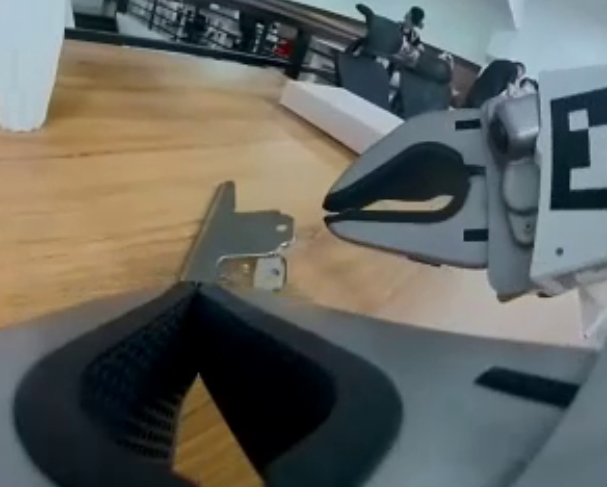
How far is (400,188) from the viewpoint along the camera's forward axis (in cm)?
23.4

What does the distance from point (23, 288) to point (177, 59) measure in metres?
0.689

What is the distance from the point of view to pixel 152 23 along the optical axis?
3.850 metres

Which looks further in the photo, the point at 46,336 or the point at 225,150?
the point at 225,150

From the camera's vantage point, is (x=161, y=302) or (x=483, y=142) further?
(x=483, y=142)

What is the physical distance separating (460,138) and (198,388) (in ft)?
0.695

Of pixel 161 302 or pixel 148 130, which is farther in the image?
pixel 148 130

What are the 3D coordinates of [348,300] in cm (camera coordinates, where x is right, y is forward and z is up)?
(3.8, 29.0, -4.8)

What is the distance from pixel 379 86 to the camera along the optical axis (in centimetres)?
124.5

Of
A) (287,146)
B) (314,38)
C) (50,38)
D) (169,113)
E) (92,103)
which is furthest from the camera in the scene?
(314,38)

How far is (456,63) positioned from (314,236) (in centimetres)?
543.3

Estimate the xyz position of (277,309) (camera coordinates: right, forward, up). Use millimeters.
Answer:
(-8, 105, -21)

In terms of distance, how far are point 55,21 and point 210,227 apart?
24.2cm

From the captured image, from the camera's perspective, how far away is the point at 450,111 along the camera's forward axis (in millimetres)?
199

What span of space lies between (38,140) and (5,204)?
103 mm

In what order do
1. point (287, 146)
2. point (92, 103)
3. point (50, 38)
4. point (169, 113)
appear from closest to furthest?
point (50, 38)
point (92, 103)
point (169, 113)
point (287, 146)

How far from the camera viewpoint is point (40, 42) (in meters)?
0.172

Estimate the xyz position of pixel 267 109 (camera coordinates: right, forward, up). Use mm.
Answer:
(-62, 587, 261)

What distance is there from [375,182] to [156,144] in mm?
249

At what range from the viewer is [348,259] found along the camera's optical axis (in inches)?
13.18

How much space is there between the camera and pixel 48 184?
8.03 inches

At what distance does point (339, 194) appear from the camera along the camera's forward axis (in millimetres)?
227

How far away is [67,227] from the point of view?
19.1 cm
